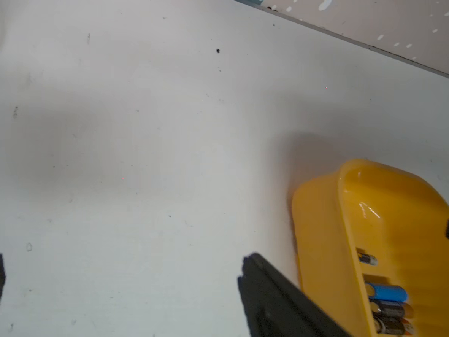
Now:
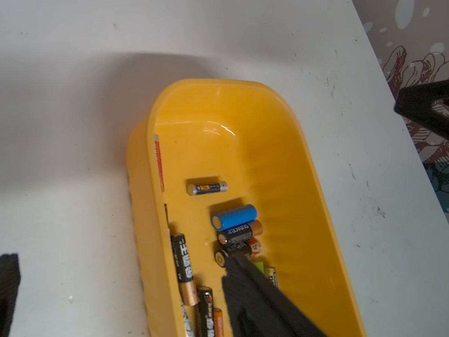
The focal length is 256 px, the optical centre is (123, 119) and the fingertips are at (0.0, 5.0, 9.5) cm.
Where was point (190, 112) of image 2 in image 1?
[349, 188]
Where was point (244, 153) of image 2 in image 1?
[389, 237]
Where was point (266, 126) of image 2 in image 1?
[418, 218]
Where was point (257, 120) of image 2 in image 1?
[408, 211]
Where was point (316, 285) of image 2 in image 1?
out of view
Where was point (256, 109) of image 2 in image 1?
[408, 201]
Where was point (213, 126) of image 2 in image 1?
[363, 205]
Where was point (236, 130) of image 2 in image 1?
[382, 214]
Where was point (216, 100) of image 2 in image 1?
[372, 182]
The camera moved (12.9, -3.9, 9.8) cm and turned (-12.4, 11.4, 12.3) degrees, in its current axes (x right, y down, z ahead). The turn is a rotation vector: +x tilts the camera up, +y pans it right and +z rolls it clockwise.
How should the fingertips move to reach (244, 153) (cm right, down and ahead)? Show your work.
Same point in image 1: (389, 237)
Lens distortion: small
Without the rotation = (389, 237) rotated by (12.4, -11.4, -12.3) degrees = (301, 121)
Parallax in x = 301 - 244 = 57 px
Pixels from centre = 301 - 123 = 178 px
Depth = (focal length × move right - pixels from centre × move ahead) / parallax = (256 × 12.9 - 178 × 9.8) / 57 = (3302.4 - 1744.4) / 57 = 1558 / 57 = 27.3 cm
Right of the camera ≈ 13.0 cm
Down from the camera ≈ 3.4 cm
From the fingertips = (right, down, depth) - fingertips = (13.0, 3.4, 27.3) - (0.0, 5.0, 9.5) = (13.0, -1.6, 17.8) cm
Would closing now pinch that exact spot? no
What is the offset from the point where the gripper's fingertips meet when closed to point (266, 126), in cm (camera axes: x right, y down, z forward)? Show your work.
Same point in image 1: (418, 218)
Lens distortion: small
Without the rotation = (418, 218) rotated by (12.4, -11.4, -12.3) degrees = (320, 101)
Parallax in x = 320 - 266 = 54 px
Pixels from centre = 320 - 123 = 197 px
Depth = (focal length × move right - pixels from centre × move ahead) / parallax = (256 × 12.9 - 197 × 9.8) / 54 = (3302.4 - 1930.6) / 54 = 1371.8 / 54 = 25.4 cm
Right of the camera = (x - centre x) × depth / focal length = (266 - 123) × 25.4 / 256 = 14.2 cm
Down from the camera = (y - centre y) × depth / focal length = (126 - 119) × 25.4 / 256 = 0.7 cm
From the fingertips = (right, down, depth) - fingertips = (14.2, 0.7, 25.4) - (0.0, 5.0, 9.5) = (14.2, -4.3, 15.9) cm
Would closing now pinch that exact spot? no
